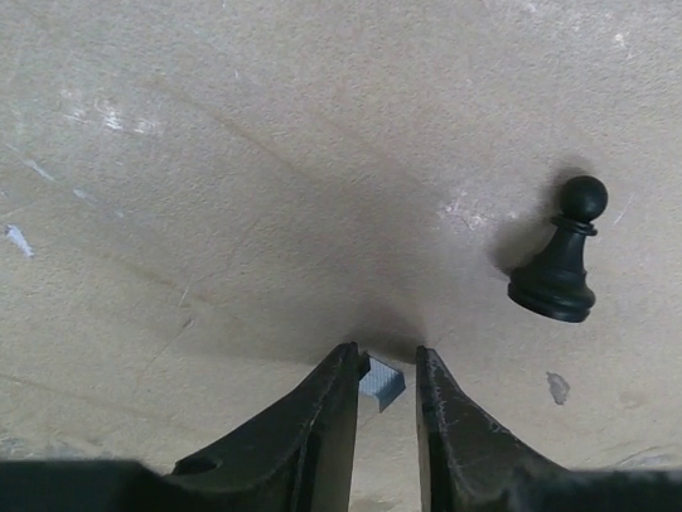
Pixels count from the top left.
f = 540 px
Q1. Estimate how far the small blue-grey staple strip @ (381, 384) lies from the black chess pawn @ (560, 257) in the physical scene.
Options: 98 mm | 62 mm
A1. 62 mm

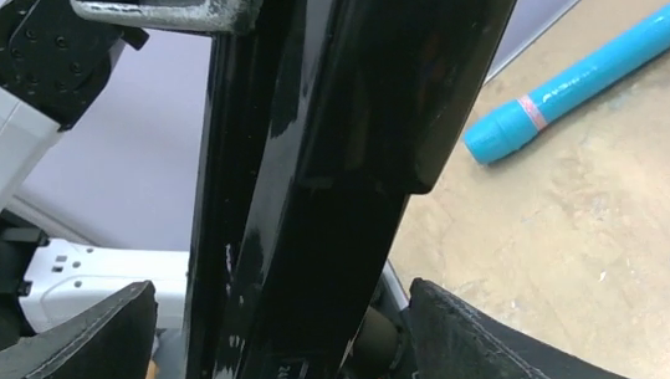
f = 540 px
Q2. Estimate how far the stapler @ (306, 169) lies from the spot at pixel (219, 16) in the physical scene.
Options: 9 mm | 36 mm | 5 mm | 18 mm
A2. 36 mm

